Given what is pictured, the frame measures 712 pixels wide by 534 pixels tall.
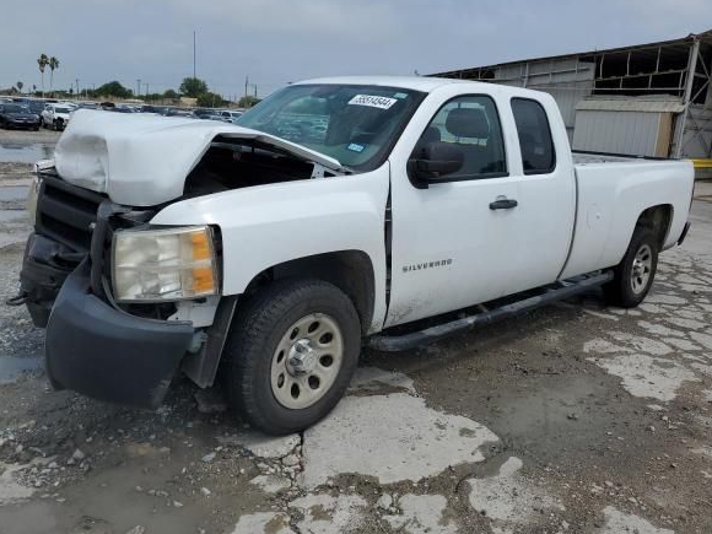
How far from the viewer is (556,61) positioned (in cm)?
2582

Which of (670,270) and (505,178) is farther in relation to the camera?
(670,270)

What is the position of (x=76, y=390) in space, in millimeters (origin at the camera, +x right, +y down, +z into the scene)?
(-1257, 558, 2914)

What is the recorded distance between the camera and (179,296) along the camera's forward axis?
282 centimetres

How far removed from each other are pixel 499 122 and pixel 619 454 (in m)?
2.19

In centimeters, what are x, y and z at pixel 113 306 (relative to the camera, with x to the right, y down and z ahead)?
(-109, 18, 290)

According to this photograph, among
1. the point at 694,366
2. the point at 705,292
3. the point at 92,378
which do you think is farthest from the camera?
the point at 705,292

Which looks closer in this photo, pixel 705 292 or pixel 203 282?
pixel 203 282

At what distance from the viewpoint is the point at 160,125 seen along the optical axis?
318 cm

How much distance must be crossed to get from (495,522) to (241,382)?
4.31 ft

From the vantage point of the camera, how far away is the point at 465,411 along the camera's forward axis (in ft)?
12.7

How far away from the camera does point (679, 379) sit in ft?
15.0

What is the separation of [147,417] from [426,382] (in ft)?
5.72

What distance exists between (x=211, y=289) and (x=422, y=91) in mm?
1921

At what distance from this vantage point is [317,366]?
346 centimetres

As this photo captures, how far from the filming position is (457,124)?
411cm

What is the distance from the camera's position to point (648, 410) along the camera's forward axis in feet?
13.3

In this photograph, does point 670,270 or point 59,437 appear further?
point 670,270

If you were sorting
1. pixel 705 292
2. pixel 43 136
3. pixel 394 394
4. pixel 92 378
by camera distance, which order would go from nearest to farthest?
pixel 92 378 → pixel 394 394 → pixel 705 292 → pixel 43 136

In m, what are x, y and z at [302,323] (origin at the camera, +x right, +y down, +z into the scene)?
(-0.27, 0.29, 3.29)

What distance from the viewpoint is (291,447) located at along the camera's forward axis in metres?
3.34

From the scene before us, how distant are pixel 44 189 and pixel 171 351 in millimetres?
1569

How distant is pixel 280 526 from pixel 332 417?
97 cm
